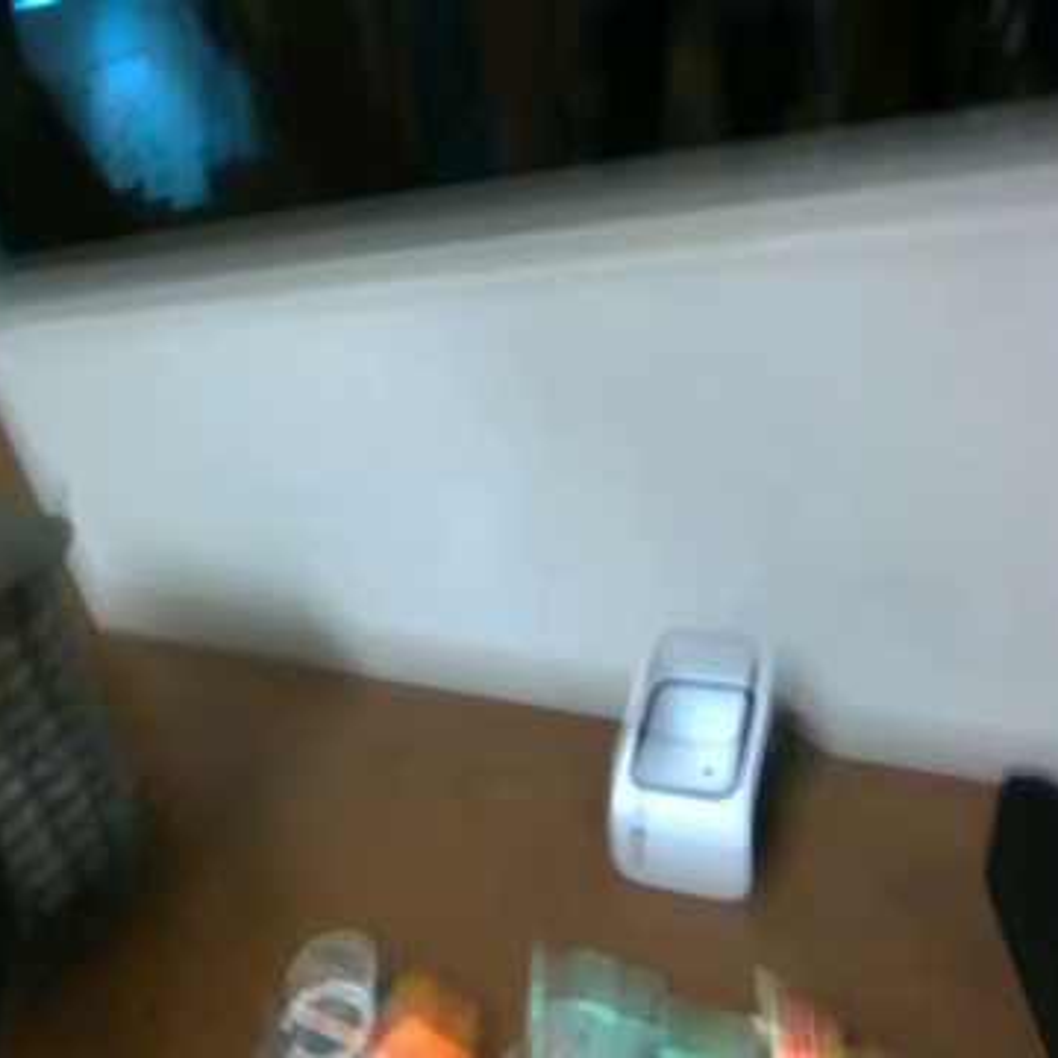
Question: Could you tell me the width of the white scanner (cm)?
Answer: 8.7 centimetres

Question: Okay, and how long is the white scanner (cm)?
Answer: 17.5 centimetres

Question: Compute the depth of the white scanner in camera coordinates. (Unit: cm)
Answer: 60.8 centimetres

